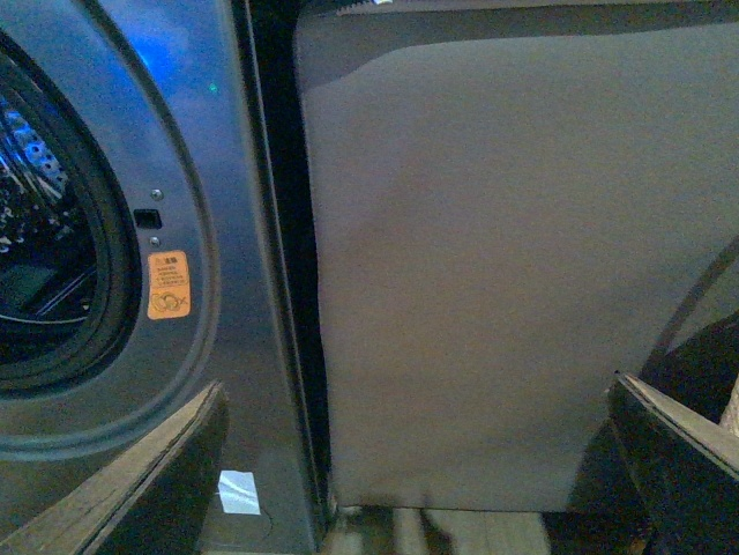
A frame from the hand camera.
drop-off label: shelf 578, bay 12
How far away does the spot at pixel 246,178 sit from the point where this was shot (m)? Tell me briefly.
Its depth is about 0.283m.
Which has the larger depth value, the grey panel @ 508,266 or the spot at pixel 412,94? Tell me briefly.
It would be the grey panel @ 508,266.
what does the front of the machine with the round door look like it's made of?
it looks like it's made of smooth, shiny metal.
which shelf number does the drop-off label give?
the label says shelf 578.
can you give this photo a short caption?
metal-fronted machines seen between gripper fingers
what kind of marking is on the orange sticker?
it has a few lines of small dark text with a little drawing underneath.
